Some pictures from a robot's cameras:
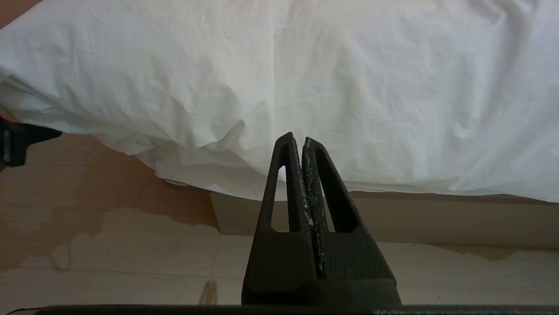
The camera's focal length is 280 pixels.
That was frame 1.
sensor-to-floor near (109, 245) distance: 79.9 centimeters
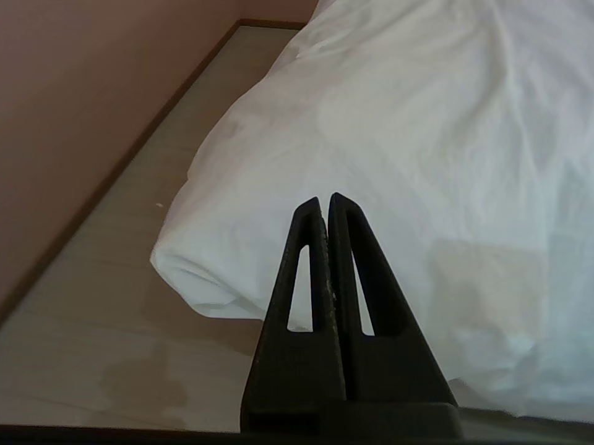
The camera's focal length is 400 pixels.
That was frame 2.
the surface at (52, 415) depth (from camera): 84.3 centimeters
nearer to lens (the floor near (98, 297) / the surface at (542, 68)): the surface at (542, 68)
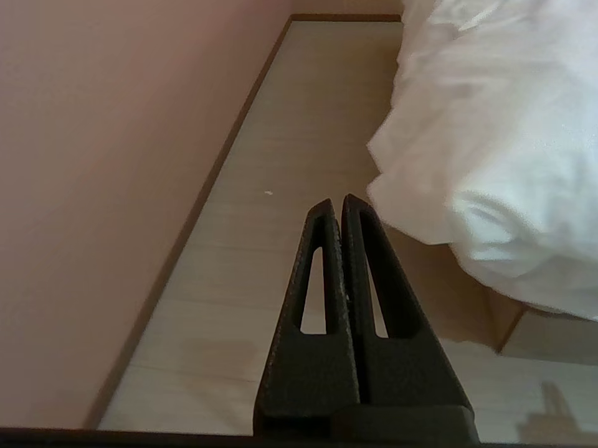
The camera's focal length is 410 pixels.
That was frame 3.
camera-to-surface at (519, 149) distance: 47.4 centimeters
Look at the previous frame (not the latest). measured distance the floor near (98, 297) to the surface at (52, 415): 30.0 centimeters
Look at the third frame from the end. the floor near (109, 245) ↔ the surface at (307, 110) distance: 73.8 centimeters
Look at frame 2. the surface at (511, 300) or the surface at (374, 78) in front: the surface at (511, 300)
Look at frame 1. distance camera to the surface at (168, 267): 75.2 centimeters
